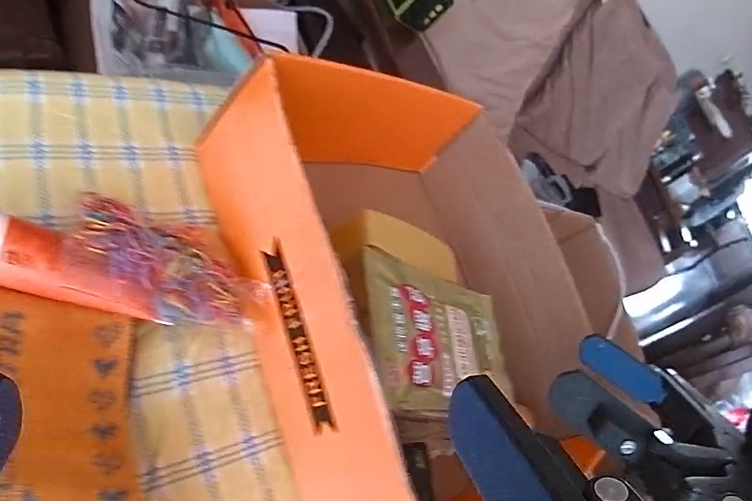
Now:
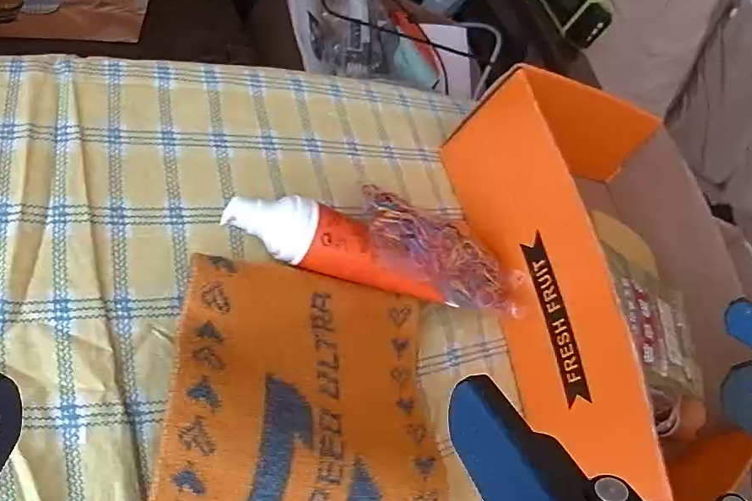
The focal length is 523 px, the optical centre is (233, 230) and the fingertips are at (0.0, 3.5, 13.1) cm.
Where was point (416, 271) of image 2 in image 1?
[118, 287]
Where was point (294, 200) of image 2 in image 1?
out of view
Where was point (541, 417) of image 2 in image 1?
[293, 443]
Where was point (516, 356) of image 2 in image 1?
[267, 372]
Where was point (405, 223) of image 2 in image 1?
[112, 235]
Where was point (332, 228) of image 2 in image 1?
[17, 245]
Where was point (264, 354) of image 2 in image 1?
out of view
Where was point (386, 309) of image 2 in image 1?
[90, 328]
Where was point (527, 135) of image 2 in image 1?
[267, 132]
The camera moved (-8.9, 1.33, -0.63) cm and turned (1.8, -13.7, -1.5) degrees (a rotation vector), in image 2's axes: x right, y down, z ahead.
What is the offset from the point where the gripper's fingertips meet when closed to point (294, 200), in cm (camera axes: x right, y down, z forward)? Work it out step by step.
Same point in image 1: out of view, so can't triangulate
Depth by eye ≈ 24.7 cm
Right of the camera = (x - centre x) × depth / focal length = (294 - 233) × 24.7 / 523 = 2.9 cm
Down from the camera = (y - centre y) × depth / focal length = (200 - 230) × 24.7 / 523 = -1.4 cm
From the fingertips = (right, down, depth) - fingertips = (2.9, -1.4, 24.7) - (0.0, 3.5, 13.1) = (2.9, -4.9, 11.6) cm
Would closing now pinch that exact spot? no
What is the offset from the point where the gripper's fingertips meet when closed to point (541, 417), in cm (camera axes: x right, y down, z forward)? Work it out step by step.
Same point in image 1: (293, 443)
Lens distortion: too large to triangulate
Depth by eye ≈ 25.2 cm
Right of the camera ≈ 18.0 cm
Down from the camera ≈ 10.9 cm
From the fingertips = (right, down, depth) - fingertips = (18.0, 10.9, 25.2) - (0.0, 3.5, 13.1) = (18.0, 7.4, 12.1) cm
Would closing now pinch that exact spot? no
